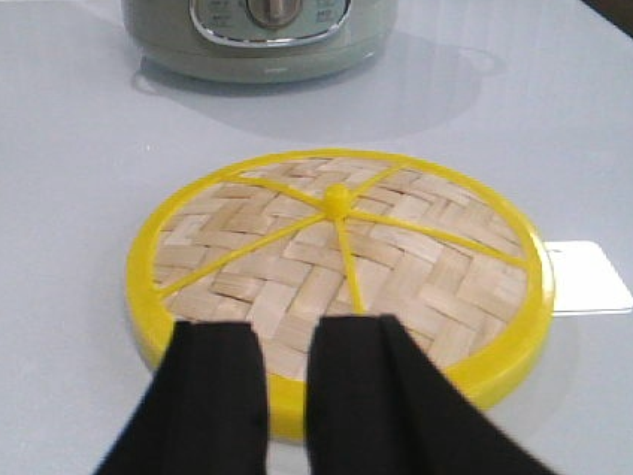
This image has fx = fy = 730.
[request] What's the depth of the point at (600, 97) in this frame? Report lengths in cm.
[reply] Approximately 60.3 cm
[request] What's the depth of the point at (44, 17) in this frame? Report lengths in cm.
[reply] Approximately 76.4 cm
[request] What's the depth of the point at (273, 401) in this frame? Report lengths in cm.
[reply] Approximately 30.8 cm
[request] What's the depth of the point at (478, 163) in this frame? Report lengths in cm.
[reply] Approximately 51.1 cm
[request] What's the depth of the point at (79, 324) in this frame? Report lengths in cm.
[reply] Approximately 37.0 cm
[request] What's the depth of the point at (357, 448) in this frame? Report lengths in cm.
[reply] Approximately 8.9 cm
